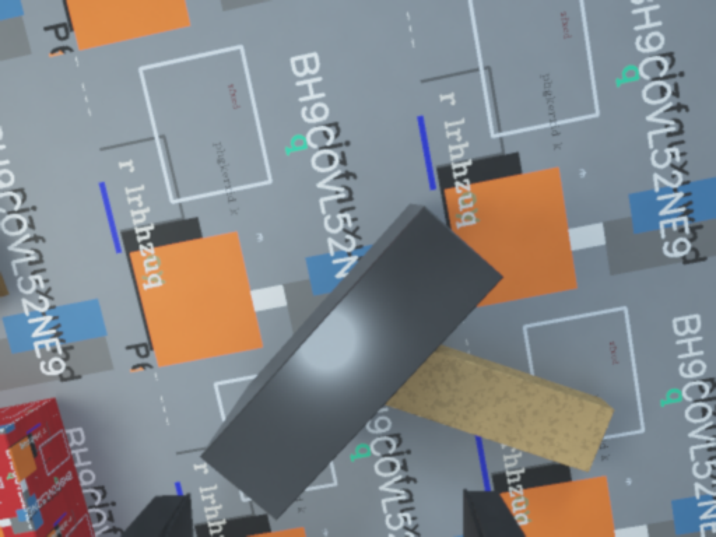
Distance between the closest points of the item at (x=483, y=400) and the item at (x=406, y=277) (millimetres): 5
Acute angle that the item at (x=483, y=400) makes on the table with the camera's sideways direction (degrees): 18
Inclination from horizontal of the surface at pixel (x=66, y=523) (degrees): 90
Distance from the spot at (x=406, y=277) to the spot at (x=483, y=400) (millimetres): 129
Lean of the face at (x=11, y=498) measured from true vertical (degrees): 90
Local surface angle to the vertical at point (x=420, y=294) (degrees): 90
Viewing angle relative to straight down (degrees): 7
